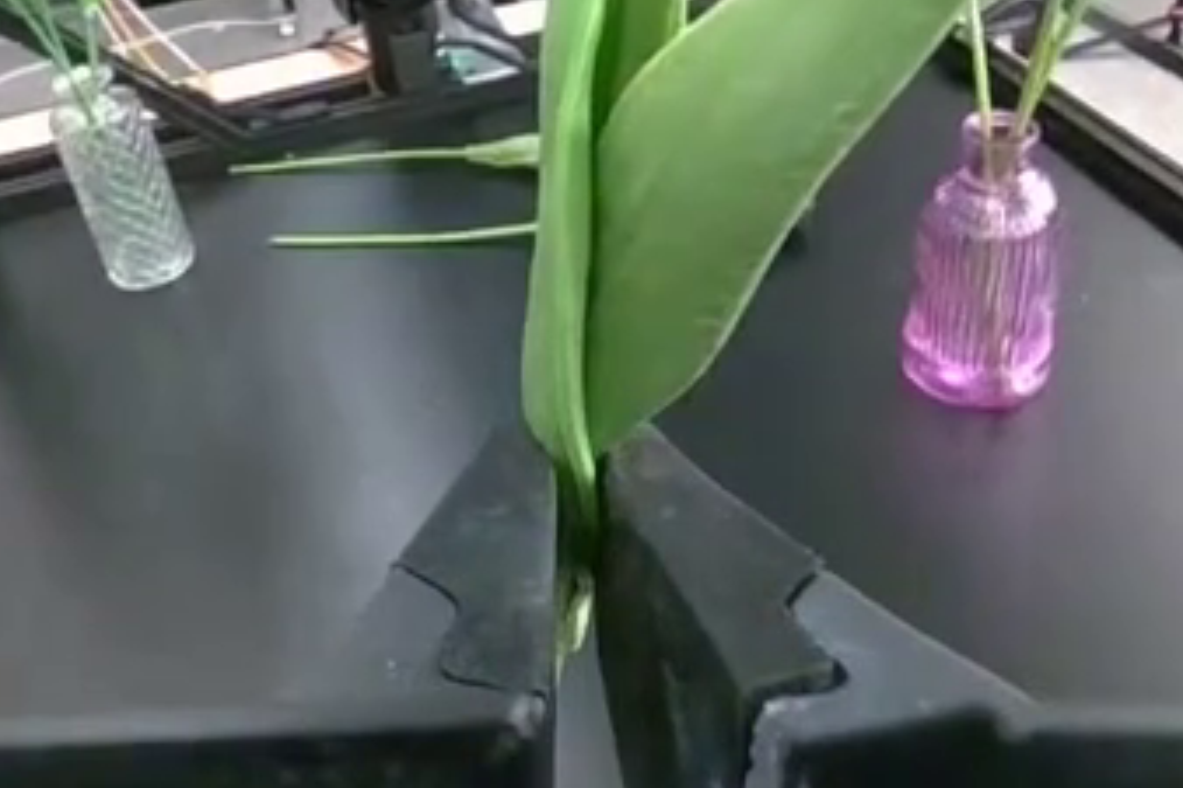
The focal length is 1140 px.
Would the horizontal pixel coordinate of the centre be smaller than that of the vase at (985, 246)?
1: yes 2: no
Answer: 1
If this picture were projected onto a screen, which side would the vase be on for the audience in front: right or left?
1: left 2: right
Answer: 2
